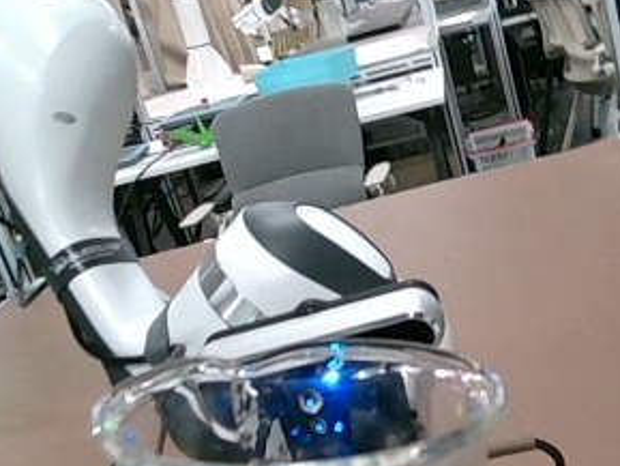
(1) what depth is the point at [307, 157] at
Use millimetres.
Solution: 2386 millimeters
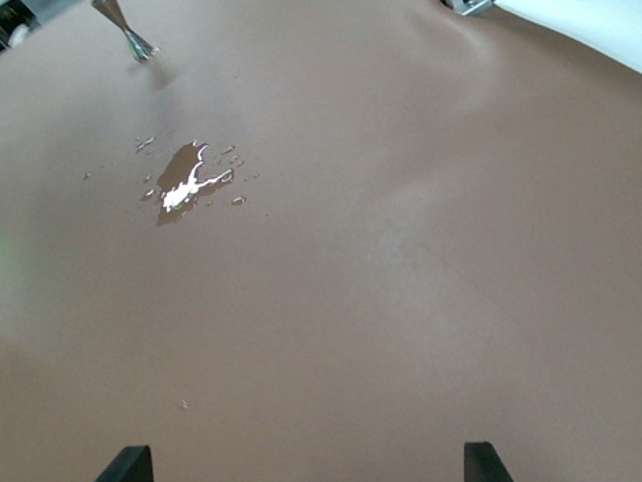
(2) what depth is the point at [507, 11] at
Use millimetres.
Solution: 588 millimeters
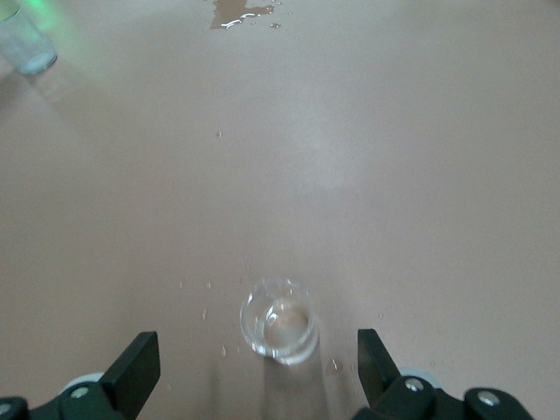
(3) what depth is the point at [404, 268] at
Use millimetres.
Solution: 284 millimeters
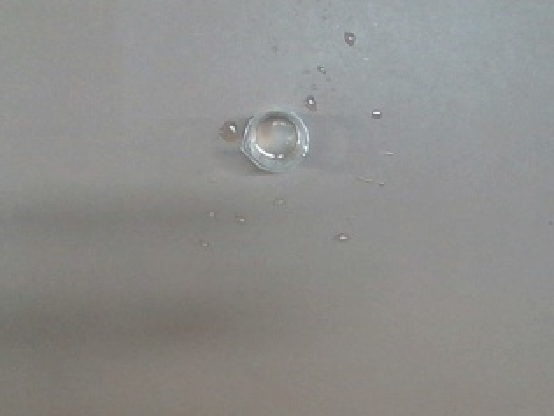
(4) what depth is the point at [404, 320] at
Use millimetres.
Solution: 613 millimeters
